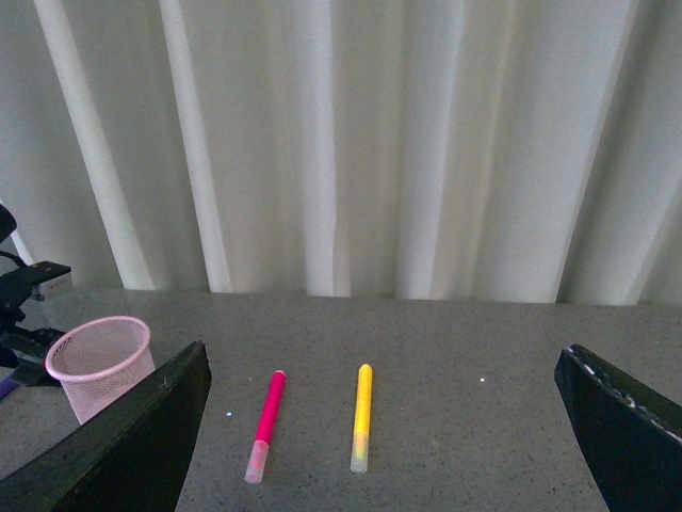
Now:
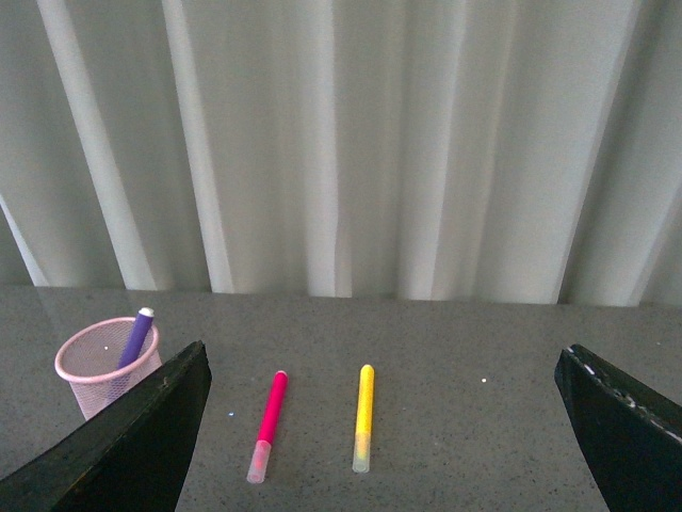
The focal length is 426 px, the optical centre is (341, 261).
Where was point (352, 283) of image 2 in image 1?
[350, 282]
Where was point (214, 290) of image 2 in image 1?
[212, 290]
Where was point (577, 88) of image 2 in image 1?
[574, 86]
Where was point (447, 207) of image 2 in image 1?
[445, 206]
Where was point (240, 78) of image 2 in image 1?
[237, 77]
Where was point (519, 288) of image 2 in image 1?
[518, 287]
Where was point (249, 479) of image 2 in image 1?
[247, 479]
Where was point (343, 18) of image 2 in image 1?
[341, 17]
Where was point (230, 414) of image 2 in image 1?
[228, 414]
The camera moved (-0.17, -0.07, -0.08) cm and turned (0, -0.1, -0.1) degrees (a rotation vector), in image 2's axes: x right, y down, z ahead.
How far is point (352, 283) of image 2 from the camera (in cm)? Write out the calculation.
In image 1: (350, 282)
Lens distortion: small
With the camera's turn undone = (350, 282) rotated by (0, 0.1, 0.1) degrees = (351, 282)
Disparity in x = 351 - 352 = -1 px, too small to triangulate
Depth ≈ 67.6 cm
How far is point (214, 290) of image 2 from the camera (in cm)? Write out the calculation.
In image 1: (212, 290)
Lens distortion: small
With the camera's turn undone = (212, 290) rotated by (0, 0.1, 0.1) degrees = (213, 290)
Disparity in x = 213 - 214 = -1 px, too small to triangulate
Depth ≈ 67.8 cm
